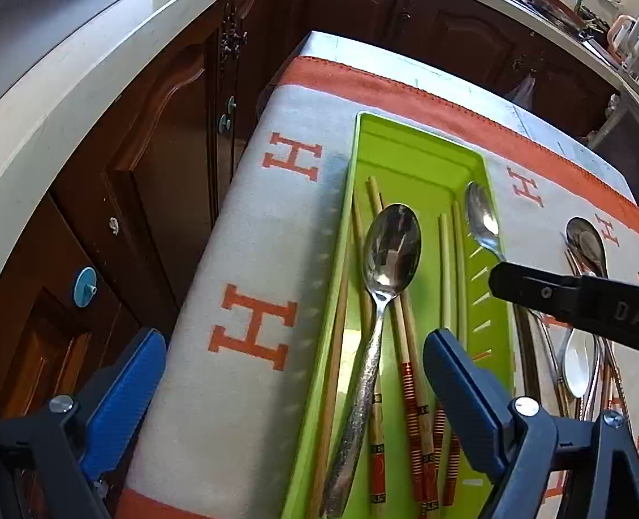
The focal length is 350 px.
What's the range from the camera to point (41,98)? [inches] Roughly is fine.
The depth is 5 in.

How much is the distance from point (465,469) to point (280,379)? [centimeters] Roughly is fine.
My estimate is 13 cm.

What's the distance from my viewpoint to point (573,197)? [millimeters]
That's 371 mm.

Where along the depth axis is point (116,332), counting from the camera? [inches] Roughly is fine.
13 in.

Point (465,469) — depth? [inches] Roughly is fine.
I'd say 7 in.

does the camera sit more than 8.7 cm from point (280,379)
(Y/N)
Y

